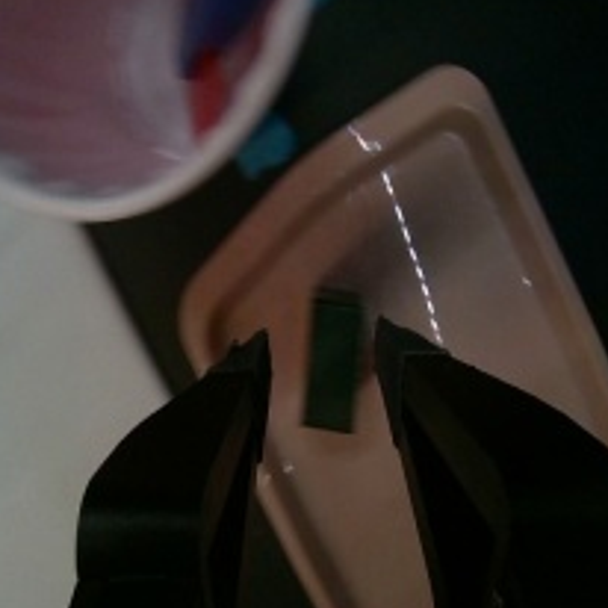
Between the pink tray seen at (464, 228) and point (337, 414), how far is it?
About 8.3 centimetres.
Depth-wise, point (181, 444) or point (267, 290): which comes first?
Point (181, 444).
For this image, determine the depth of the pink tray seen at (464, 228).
About 19.6 centimetres.
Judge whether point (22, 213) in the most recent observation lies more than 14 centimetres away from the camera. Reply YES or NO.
YES.
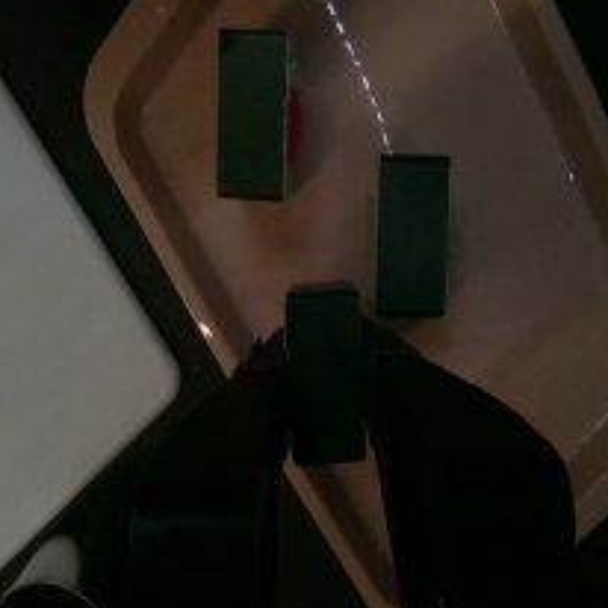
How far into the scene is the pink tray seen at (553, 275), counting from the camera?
About 17.3 centimetres.
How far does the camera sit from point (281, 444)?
About 11.1 centimetres.
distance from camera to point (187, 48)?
About 16.5 centimetres.
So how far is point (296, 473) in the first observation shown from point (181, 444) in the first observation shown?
About 13.1 centimetres.
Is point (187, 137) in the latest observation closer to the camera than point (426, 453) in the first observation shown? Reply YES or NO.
NO.
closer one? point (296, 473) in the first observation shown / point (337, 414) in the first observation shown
Point (337, 414) in the first observation shown.
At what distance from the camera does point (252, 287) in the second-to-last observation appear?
About 20.0 centimetres.
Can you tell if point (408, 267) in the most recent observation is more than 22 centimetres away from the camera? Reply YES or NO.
NO.
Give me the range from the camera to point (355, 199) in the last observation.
About 17.1 centimetres.
